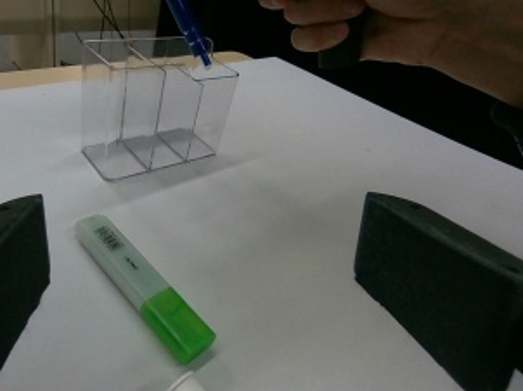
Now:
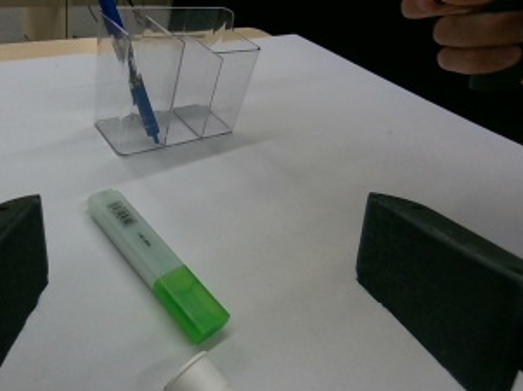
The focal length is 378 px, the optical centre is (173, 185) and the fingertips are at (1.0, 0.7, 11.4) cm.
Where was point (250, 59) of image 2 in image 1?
[230, 85]
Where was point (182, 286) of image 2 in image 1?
[169, 307]
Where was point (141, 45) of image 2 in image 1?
[124, 74]
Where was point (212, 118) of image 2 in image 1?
[195, 141]
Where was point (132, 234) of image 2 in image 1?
[119, 258]
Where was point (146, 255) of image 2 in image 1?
[132, 279]
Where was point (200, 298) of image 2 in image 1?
[186, 319]
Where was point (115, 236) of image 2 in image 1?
[102, 261]
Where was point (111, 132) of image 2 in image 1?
[98, 158]
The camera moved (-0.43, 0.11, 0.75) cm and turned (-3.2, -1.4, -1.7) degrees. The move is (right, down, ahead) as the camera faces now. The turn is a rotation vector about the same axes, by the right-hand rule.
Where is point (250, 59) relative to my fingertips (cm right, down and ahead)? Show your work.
Match in image 1: (230, 85)
Lens distortion: small
With the camera's turn undone = (230, 85) rotated by (3.2, 1.4, 1.7) degrees = (244, 64)
Shift in x = 244 − 250 = -6 px, too small to triangulate
Estimated depth ≈ 32.2 cm
Right of the camera = (x − centre x) × depth / focal length = (250 − 173) × 32.2 / 378 = 6.6 cm
Down from the camera = (y − centre y) × depth / focal length = (59 − 185) × 32.2 / 378 = -10.7 cm
Offset = (right, down, depth) − fingertips = (6.6, -10.7, 32.2) − (1.0, 0.7, 11.4) = (5.6, -11.4, 20.8) cm
Between the fingers? no
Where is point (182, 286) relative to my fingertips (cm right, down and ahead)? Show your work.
Match in image 1: (169, 307)
Lens distortion: small
With the camera's turn undone = (169, 307) rotated by (3.2, 1.4, 1.7) degrees = (175, 284)
Shift in x = 175 − 182 = -7 px, too small to triangulate
Estimated depth ≈ 21.1 cm
Right of the camera = (x − centre x) × depth / focal length = (182 − 173) × 21.1 / 378 = 0.5 cm
Down from the camera = (y − centre y) × depth / focal length = (286 − 185) × 21.1 / 378 = 5.6 cm
Offset = (right, down, depth) − fingertips = (0.5, 5.6, 21.1) − (1.0, 0.7, 11.4) = (-0.5, 4.9, 9.7) cm
Between the fingers? no
